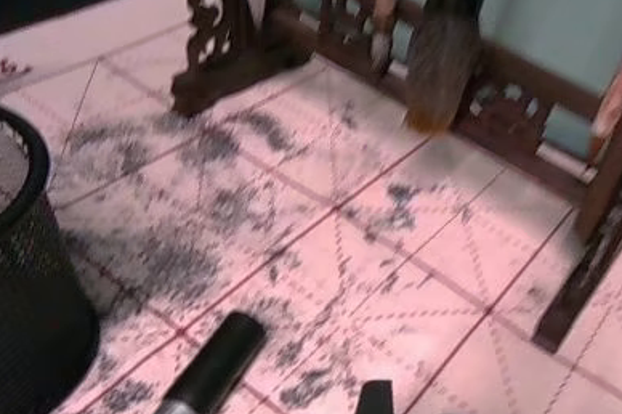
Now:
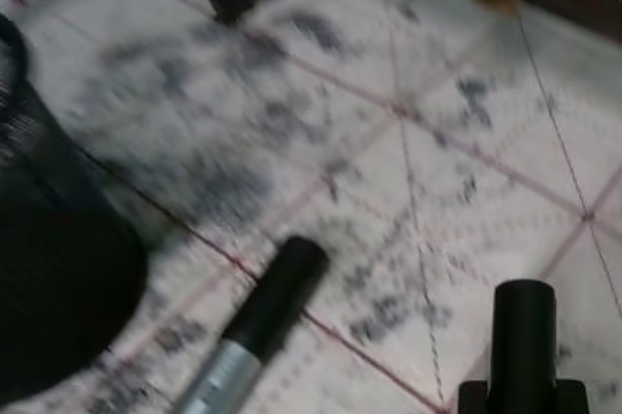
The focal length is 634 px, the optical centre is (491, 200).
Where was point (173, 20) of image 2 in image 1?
[135, 107]
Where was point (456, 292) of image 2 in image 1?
[373, 368]
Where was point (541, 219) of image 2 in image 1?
[450, 309]
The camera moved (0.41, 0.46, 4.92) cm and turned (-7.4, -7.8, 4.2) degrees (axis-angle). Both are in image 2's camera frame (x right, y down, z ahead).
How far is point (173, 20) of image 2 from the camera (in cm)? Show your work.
Match in image 1: (135, 107)
Lens distortion: small
With the camera's turn undone = (135, 107) rotated by (7.4, 7.8, -4.2) degrees = (226, 53)
Parallax in x = 226 - 173 = 53 px
Pixels from centre = 226 - 491 = -265 px
Depth = (focal length * move right - pixels from centre * move ahead) / parallax = (634 * 0.41 - (-265) * 4.92) / 53 = (259.94 - (-1303.8)) / 53 = 1563.74 / 53 = 29.5 cm
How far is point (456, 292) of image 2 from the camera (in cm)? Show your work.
Match in image 1: (373, 368)
Lens distortion: small
With the camera's turn undone = (373, 368) rotated by (7.4, 7.8, -4.2) degrees = (472, 286)
Parallax in x = 472 - 456 = 16 px
Pixels from centre = 472 - 491 = -19 px
Depth = (focal length * move right - pixels from centre * move ahead) / parallax = (634 * 0.41 - (-19) * 4.92) / 16 = (259.94 - (-93.48)) / 16 = 353.42 / 16 = 22.1 cm
